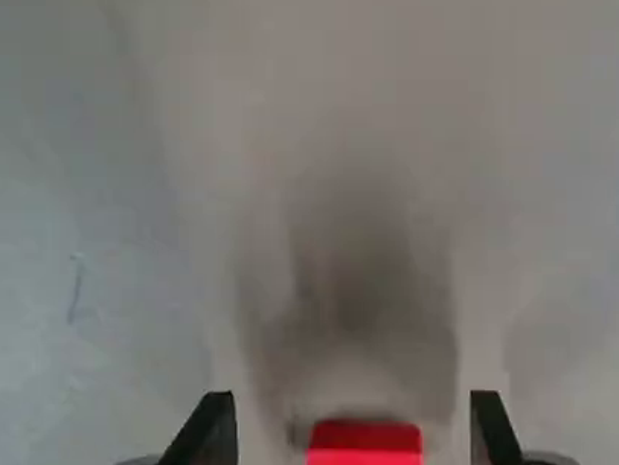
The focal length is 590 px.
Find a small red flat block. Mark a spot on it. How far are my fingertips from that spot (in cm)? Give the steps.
Where the fingertips would meet: pixel (356, 410), depth ≈ 15.6 cm
Small red flat block: pixel (365, 453), depth ≈ 15.9 cm
Ahead = object depth - fingertip depth = 15.9 - 15.6 = 0.3 cm
Right of the fingertips ≈ 0.2 cm
Down from the fingertips ≈ 1.3 cm
Total distance = sqrt(ahead^2 + right^2 + down^2) = sqrt(0.3^2 + 0.2^2 + 1.3^2) = 1.3 cm
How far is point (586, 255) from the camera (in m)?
0.156
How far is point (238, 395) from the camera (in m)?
0.169
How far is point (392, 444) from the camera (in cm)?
16.2
